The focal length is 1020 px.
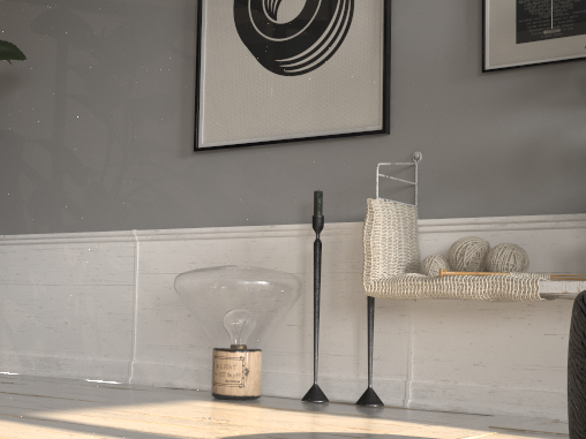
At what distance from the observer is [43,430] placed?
2323mm

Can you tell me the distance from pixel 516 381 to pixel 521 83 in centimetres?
91

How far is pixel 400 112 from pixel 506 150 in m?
0.39

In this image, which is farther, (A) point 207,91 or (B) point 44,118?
(B) point 44,118

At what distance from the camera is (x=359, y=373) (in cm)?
341

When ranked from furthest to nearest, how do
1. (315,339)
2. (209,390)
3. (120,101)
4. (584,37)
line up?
(120,101) → (209,390) → (315,339) → (584,37)

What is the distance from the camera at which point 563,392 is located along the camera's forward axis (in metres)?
3.04

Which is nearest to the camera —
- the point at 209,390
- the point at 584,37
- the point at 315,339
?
the point at 584,37

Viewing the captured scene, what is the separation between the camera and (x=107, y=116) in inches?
163

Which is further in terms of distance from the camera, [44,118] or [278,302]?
[44,118]

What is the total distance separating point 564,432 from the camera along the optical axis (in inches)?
104

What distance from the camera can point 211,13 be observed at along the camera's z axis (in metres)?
3.86

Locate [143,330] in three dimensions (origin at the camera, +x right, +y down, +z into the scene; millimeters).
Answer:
(-581, 431, 3934)

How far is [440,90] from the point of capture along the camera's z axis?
3.34 metres

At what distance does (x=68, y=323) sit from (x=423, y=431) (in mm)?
2024

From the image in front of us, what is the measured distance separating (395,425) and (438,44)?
131cm

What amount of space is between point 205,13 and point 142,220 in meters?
0.84

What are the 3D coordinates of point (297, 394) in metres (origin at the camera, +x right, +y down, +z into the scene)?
(0.01, 0.60, 3.50)

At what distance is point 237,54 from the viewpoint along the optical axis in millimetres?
3777

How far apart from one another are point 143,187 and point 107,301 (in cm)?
48

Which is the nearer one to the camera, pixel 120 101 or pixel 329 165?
pixel 329 165

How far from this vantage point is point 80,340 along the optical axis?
4.11 meters

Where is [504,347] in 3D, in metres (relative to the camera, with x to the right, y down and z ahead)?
(0.63, 0.39, 3.15)
